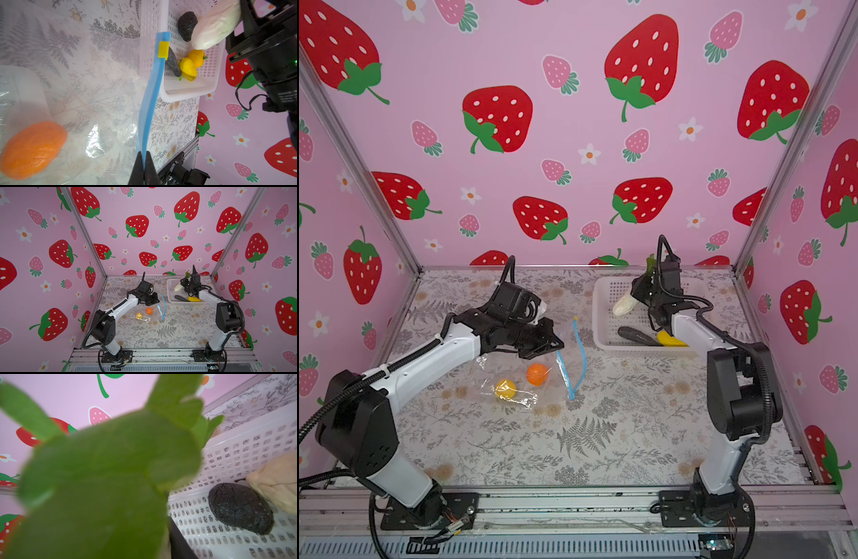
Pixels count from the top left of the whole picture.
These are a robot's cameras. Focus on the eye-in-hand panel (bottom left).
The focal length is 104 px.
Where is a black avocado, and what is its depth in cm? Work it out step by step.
Pixel: (239, 508)
Edges: (235, 527), (247, 487)
Apparent span = √((247 - 235)² + (527 - 487)²) = 42 px
Actual span ≈ 5.6 cm
Depth = focal length · actual span / apparent span = 104 · 5.6 / 42 = 13.9 cm
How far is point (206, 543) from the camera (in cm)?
18.8
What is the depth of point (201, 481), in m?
0.20
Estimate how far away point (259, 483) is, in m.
0.14
